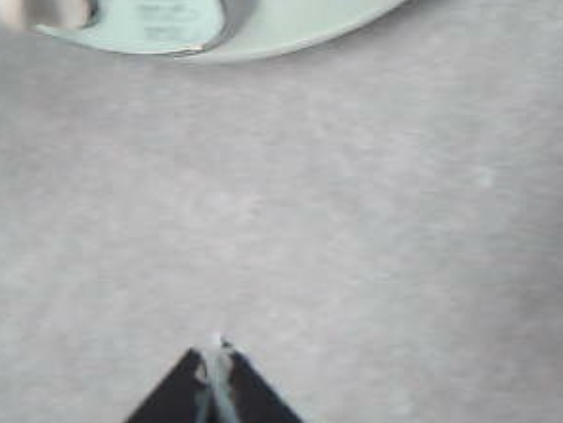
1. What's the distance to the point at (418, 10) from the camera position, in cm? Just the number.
33.8
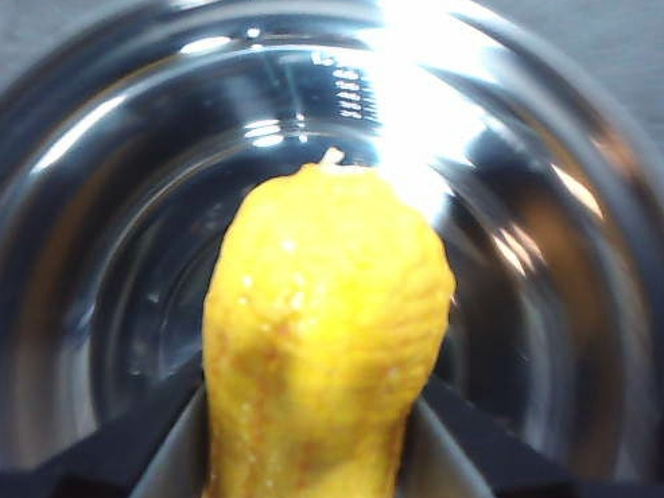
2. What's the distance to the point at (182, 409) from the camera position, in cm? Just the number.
9.5
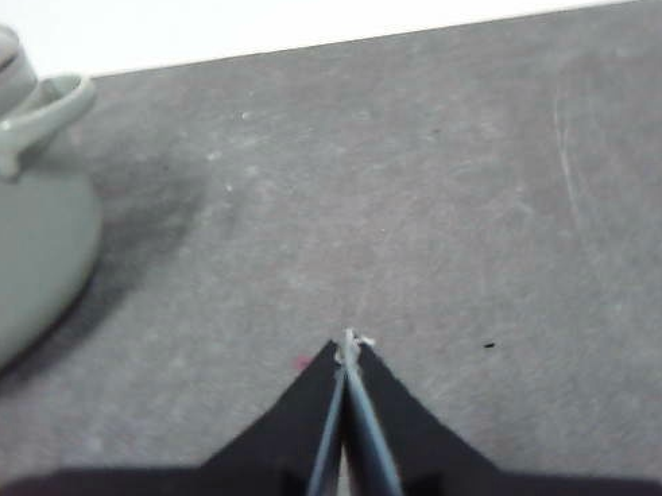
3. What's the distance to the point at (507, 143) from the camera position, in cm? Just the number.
44.7
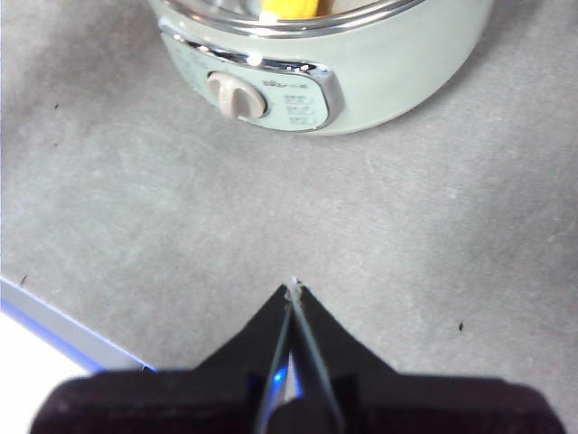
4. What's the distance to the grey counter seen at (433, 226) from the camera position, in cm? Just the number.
30.3
